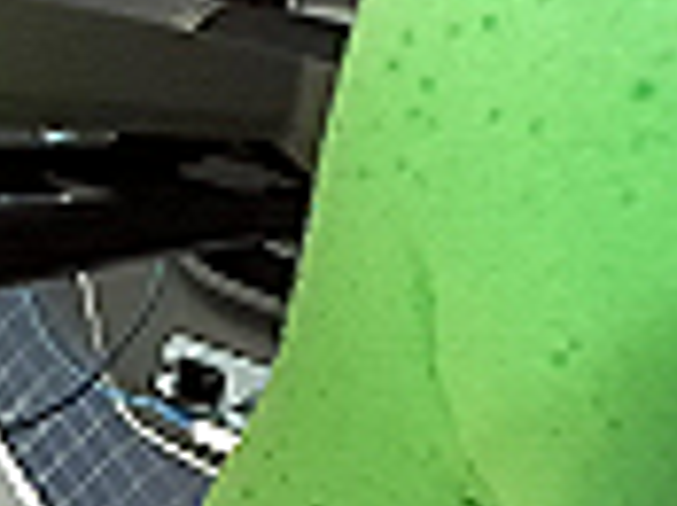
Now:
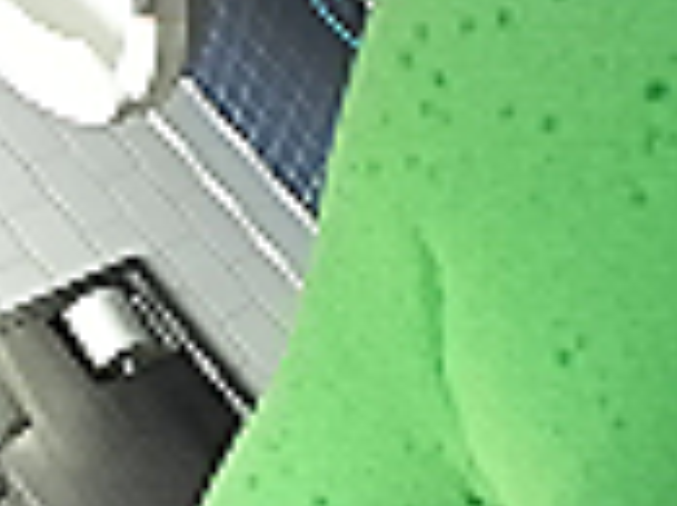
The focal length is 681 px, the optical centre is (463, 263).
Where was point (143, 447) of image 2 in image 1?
out of view
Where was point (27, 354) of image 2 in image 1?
out of view
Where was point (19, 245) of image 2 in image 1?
out of view
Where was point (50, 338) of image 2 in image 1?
out of view
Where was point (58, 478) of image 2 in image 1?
out of view
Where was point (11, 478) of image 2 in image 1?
out of view
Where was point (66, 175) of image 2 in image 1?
out of view
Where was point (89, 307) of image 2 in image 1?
out of view
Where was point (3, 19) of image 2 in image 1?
out of view
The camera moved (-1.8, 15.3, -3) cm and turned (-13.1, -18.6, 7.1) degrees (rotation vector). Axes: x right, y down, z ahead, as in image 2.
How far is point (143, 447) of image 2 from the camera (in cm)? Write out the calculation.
In image 1: out of view, so can't triangulate
Depth ≈ 93.4 cm
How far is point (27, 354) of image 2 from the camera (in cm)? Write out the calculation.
In image 1: out of view, so can't triangulate
Depth ≈ 93.8 cm
